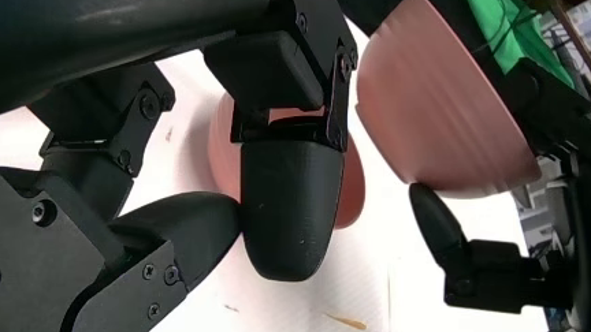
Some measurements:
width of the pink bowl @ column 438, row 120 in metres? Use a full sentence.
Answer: Width-wise, the pink bowl @ column 438, row 120 comes in at 0.094m.
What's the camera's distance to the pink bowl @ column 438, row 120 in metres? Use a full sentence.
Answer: Looking through the camera, the pink bowl @ column 438, row 120 is about 0.248m away.
